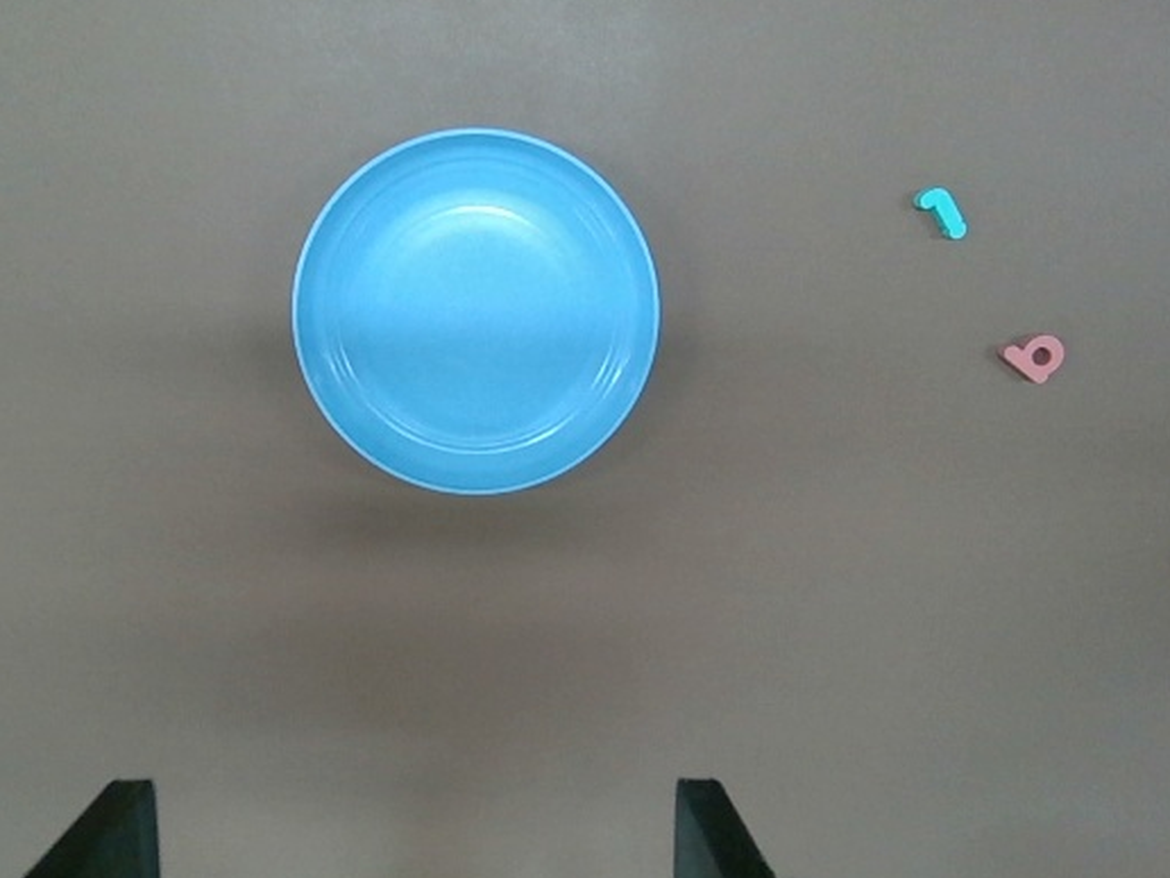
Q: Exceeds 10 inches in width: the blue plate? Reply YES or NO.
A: NO.
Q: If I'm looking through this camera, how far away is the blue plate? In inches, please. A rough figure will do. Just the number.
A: 19
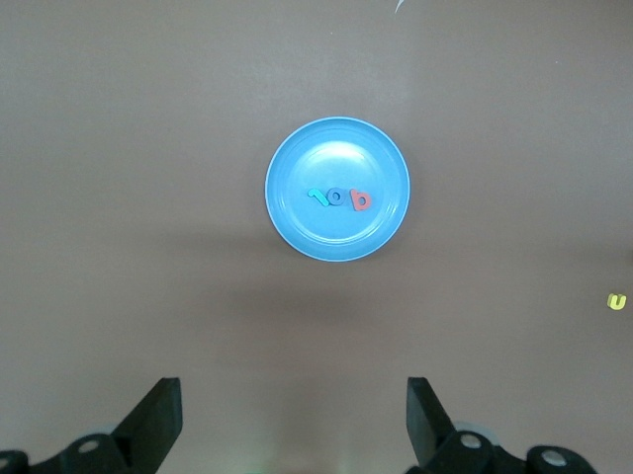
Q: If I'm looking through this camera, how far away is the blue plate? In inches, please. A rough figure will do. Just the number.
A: 21
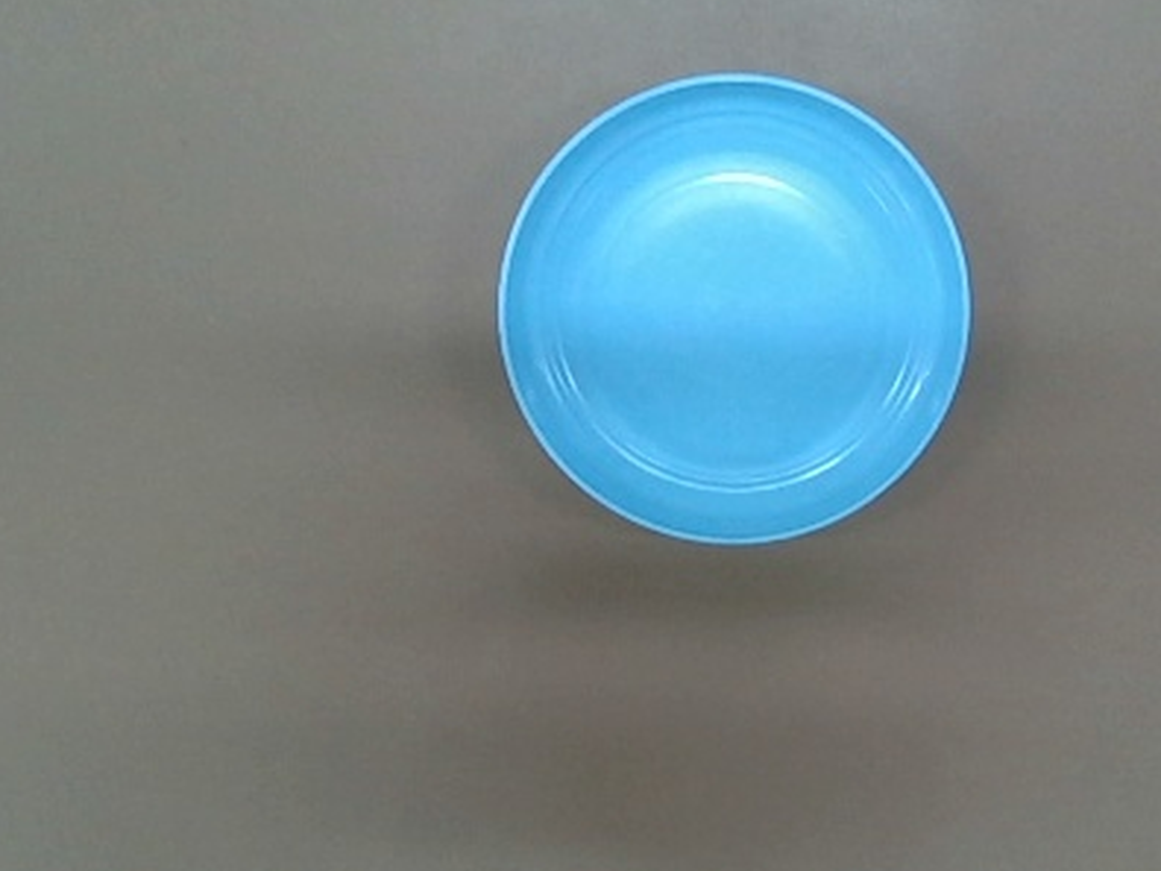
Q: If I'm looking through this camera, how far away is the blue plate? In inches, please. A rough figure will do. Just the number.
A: 19
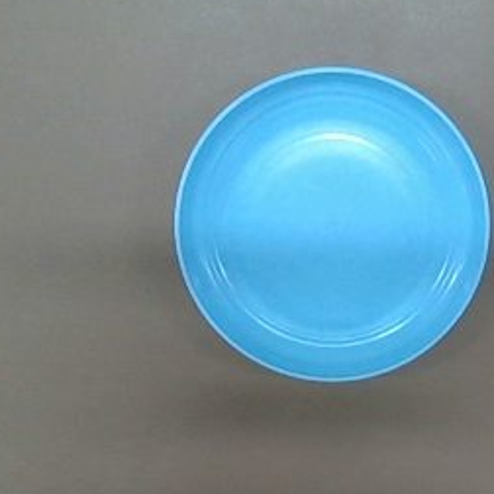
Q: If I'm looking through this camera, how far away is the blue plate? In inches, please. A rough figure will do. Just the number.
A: 19
